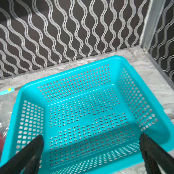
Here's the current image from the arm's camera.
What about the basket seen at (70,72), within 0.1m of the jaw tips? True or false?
false
